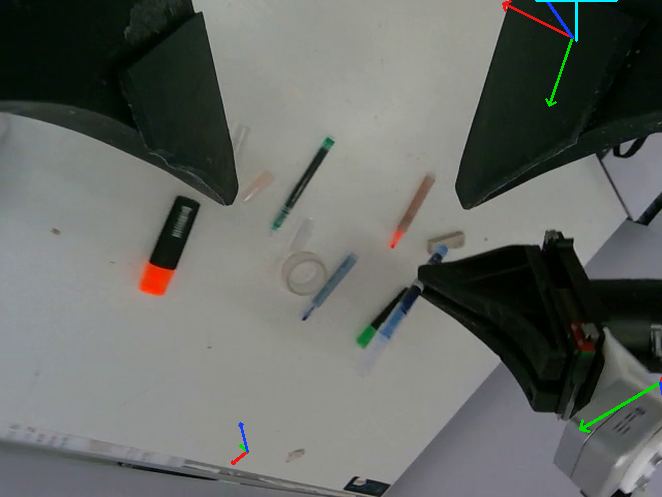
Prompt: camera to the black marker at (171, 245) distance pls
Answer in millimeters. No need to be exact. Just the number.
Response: 402

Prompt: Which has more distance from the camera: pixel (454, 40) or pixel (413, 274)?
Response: pixel (413, 274)

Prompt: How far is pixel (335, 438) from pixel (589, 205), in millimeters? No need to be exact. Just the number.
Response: 561

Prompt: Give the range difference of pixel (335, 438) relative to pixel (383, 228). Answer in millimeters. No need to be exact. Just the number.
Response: 137

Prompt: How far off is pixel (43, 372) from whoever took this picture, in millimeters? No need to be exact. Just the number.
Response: 418

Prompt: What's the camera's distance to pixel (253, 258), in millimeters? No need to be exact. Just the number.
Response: 460

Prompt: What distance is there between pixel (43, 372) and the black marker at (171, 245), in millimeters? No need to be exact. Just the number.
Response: 194

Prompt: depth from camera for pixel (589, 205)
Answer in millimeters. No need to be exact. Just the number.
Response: 658

